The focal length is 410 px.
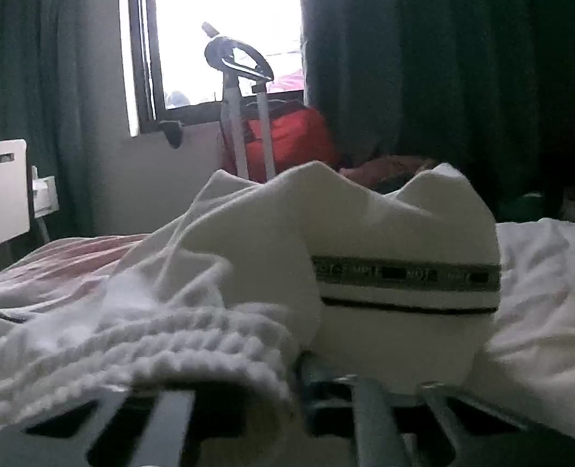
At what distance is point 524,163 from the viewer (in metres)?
1.31

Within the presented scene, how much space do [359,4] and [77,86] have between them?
52.56 inches

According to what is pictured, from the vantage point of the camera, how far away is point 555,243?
17.05 inches

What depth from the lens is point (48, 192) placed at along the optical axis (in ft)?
5.34

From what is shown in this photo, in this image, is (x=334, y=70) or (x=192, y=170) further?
(x=192, y=170)

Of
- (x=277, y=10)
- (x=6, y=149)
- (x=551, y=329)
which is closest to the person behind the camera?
(x=551, y=329)

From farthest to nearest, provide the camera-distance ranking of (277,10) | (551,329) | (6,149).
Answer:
(277,10) > (6,149) > (551,329)

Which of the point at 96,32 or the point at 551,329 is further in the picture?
the point at 96,32

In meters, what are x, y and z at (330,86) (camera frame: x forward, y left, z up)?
(1.449, -0.162, 0.553)

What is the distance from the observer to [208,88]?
1.76 metres

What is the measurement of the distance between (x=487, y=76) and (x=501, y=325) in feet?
4.35

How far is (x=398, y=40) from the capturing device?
134.8 centimetres

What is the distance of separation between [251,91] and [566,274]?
1115 millimetres

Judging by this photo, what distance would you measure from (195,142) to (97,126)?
54.1cm

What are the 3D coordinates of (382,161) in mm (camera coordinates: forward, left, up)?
(1363, -328, 253)

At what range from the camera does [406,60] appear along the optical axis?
1.36m

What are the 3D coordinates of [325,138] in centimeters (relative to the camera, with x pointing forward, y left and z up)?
(127.7, -12.3, 30.7)

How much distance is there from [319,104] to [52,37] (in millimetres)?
1368

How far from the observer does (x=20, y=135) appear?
1.67 meters

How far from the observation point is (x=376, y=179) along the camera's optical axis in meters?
1.29

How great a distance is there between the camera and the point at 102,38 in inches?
65.37

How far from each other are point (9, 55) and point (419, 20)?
6.304 ft

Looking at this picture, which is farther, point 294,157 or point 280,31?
point 280,31
